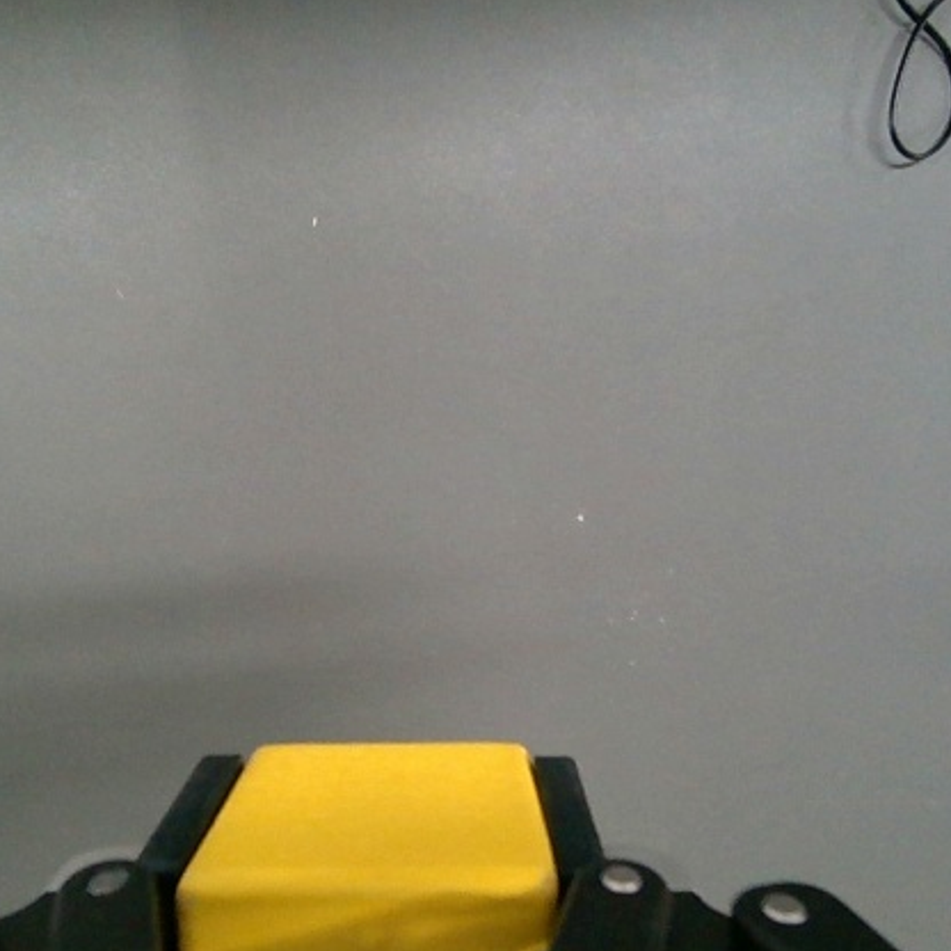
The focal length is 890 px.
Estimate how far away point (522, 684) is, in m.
0.57
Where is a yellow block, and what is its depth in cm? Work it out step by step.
Position in the image: (366, 892)
Opposite edges: (177, 894), (556, 894)
Apparent size = 556 − 177 = 379 px
Actual size ≈ 4.8 cm
Depth = focal length × actual size / apparent size = 890 × 4.8 / 379 = 11.3 cm
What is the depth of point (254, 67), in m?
0.48
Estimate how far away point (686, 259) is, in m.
0.51
